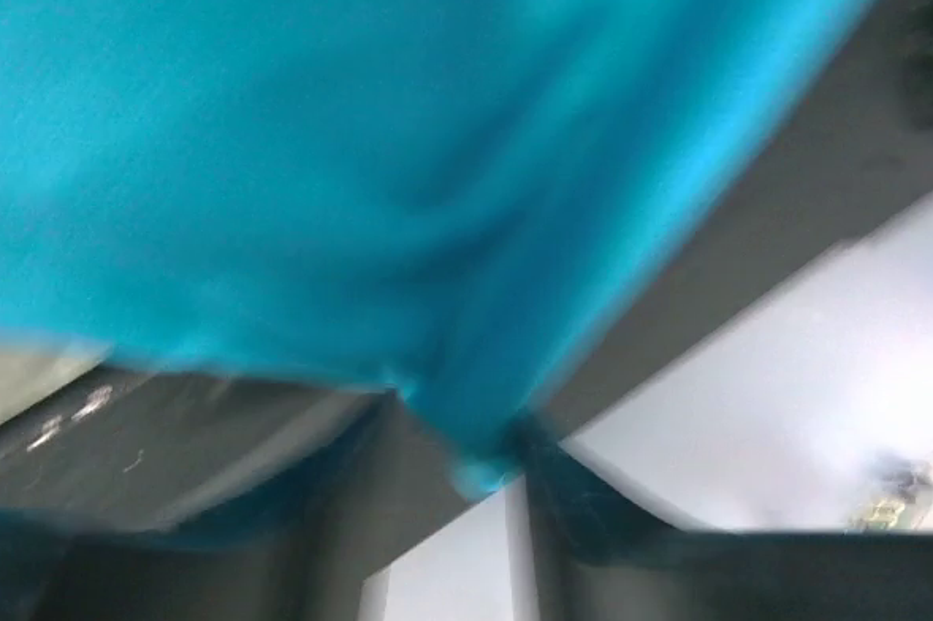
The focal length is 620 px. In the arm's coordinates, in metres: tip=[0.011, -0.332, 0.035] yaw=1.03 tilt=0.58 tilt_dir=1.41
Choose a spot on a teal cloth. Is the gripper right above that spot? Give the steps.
Teal cloth: at (369, 175)
Spot straight below the gripper: (453, 410)
Error right in the picture ~ -0.006 m
Error up in the picture ~ 0.053 m
Picture right, in the arm's axes = (cos(yaw), sin(yaw)) = (cos(1.03), sin(1.03)) = (0.515, 0.857)
Picture up, in the arm's axes = (-sin(yaw), cos(yaw)) = (-0.857, 0.515)
Move = error right * picture right + error up * picture up = -0.006 * (0.515, 0.857) + 0.053 * (-0.857, 0.515) = (-0.049, 0.022) m
Goal = tip + move = (0.011, -0.332) + (-0.049, 0.022) = (-0.038, -0.310) m
Distance to move = sqrt((-0.049)**2 + 0.022**2) = 0.054 m
Lined up (within 0.02 m)? 0.054 >= 0.02, so no
